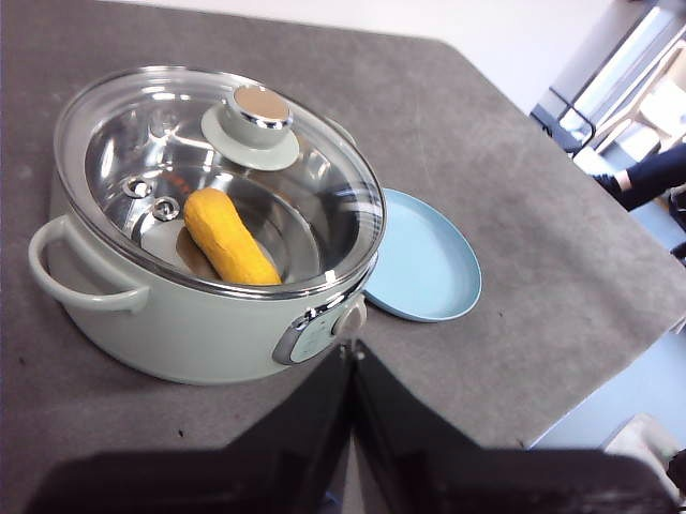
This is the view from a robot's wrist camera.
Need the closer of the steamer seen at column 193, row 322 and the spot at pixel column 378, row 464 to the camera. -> It looks like the spot at pixel column 378, row 464 is nearer.
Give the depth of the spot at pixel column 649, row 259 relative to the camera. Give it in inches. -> I'd say 33.0 in.
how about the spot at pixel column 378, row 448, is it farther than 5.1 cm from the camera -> yes
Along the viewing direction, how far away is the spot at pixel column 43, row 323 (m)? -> It's roughly 0.375 m from the lens.
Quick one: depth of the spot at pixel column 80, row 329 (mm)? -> 383 mm.
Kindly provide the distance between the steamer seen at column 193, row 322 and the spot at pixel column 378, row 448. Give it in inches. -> I'd say 9.7 in.
